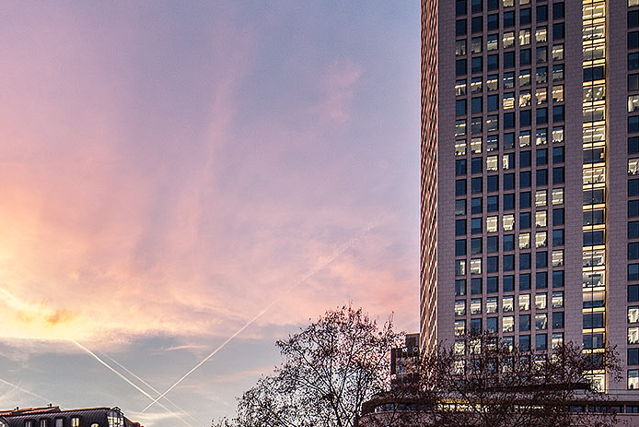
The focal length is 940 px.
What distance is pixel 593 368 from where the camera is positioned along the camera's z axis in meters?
61.6

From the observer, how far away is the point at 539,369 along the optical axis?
61.0 metres

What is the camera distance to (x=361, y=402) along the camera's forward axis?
58.7 metres

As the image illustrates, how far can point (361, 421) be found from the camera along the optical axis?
213 ft

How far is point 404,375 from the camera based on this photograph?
6133cm

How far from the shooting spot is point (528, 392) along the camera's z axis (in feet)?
200

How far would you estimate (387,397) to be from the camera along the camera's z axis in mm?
61276

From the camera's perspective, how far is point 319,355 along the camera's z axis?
57.0 metres

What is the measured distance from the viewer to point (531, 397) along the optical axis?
61.3 m
